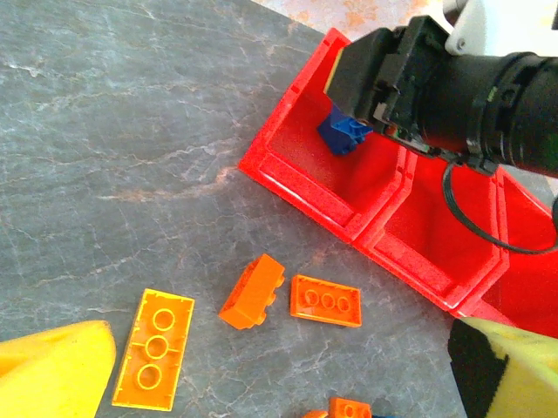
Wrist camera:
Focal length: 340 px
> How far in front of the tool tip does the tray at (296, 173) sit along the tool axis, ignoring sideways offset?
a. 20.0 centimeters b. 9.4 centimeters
a. 20.0 centimeters
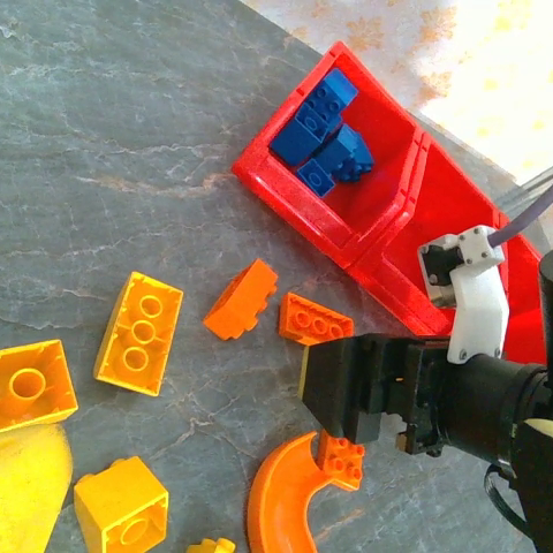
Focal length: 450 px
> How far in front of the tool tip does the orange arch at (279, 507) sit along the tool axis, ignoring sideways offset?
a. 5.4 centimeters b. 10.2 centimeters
b. 10.2 centimeters
